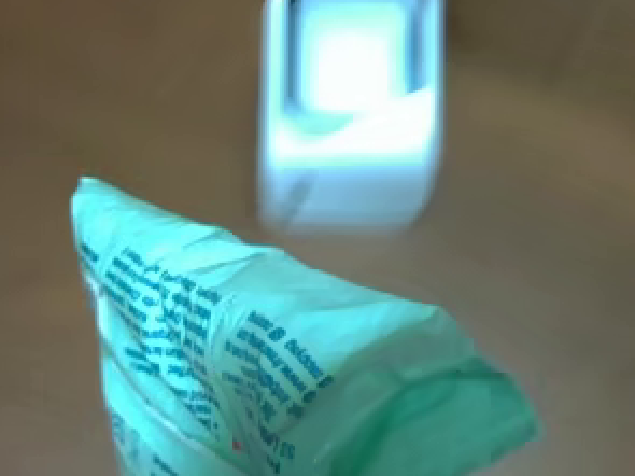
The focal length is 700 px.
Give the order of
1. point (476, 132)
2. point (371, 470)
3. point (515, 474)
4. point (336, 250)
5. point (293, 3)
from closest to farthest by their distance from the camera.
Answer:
point (371, 470)
point (515, 474)
point (293, 3)
point (336, 250)
point (476, 132)

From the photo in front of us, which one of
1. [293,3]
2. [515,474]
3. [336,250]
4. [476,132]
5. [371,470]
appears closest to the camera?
[371,470]

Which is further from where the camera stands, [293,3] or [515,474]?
[293,3]

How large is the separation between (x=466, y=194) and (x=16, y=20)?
0.31 metres

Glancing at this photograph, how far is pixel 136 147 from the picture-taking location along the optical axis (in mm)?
428

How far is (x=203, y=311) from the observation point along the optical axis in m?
0.10

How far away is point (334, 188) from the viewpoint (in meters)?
0.38

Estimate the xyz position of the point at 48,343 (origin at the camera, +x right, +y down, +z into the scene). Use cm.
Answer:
(-14.4, 5.7, 37.6)

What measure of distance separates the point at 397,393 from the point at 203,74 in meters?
0.40

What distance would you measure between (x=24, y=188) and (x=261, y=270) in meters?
0.34

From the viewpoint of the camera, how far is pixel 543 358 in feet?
1.23

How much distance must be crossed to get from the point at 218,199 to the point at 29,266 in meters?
0.11

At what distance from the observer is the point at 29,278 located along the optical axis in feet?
1.28

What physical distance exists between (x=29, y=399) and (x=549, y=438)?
273 millimetres

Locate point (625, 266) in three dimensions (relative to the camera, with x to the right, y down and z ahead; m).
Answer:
(0.180, 0.016, 0.399)

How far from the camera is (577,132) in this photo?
43.6 centimetres

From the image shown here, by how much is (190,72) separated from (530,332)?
263 mm

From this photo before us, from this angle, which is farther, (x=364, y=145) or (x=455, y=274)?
(x=455, y=274)

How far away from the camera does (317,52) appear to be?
1.210 ft

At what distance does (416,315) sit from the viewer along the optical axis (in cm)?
8.9

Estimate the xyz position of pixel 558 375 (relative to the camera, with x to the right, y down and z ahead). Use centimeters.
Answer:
(13.1, 7.5, 37.1)

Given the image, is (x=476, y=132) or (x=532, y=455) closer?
(x=532, y=455)

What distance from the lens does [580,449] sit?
1.162ft
